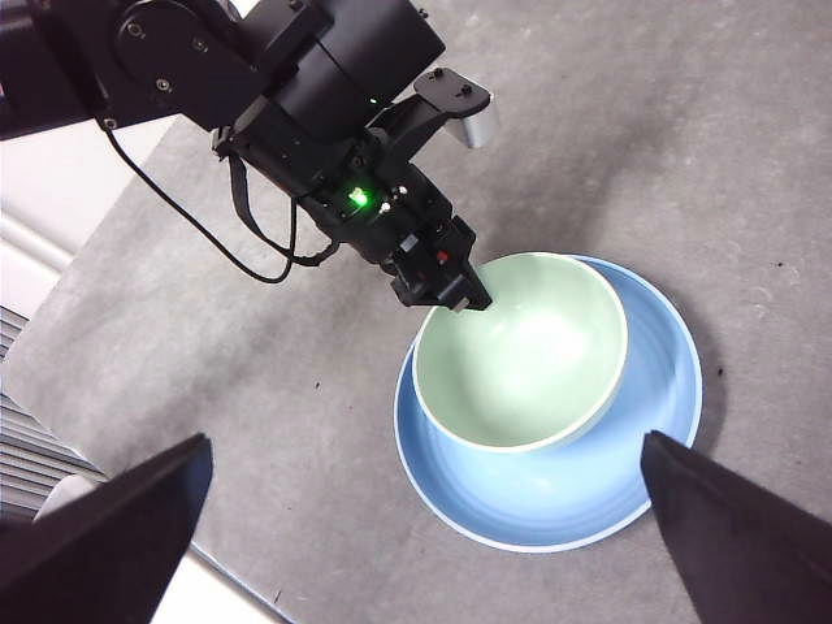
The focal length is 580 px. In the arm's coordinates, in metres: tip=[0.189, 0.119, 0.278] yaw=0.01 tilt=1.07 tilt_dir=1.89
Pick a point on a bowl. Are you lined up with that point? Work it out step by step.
Bowl: pixel (520, 352)
Where the gripper would land, going straight down: (656, 619)
Error right in the image ≈ -0.054 m
Error up in the image ≈ 0.169 m
Image right, in the arm's axes = (cos(yaw), sin(yaw)) = (cos(0.01), sin(0.01)) = (1.000, 0.010)
Image up, in the arm's axes = (-sin(yaw), cos(yaw)) = (-0.010, 1.000)
Move = error right × image right + error up × image up = -0.054 × (1.000, 0.010) + 0.169 × (-0.010, 1.000) = (-0.056, 0.168) m
New position = tip + move = (0.189, 0.119) + (-0.056, 0.168) = (0.133, 0.287) m
Length of the move = √((-0.056)² + 0.168²) = 0.177 m
Lined up (within 0.02 m)? 0.177 ≥ 0.02, so no
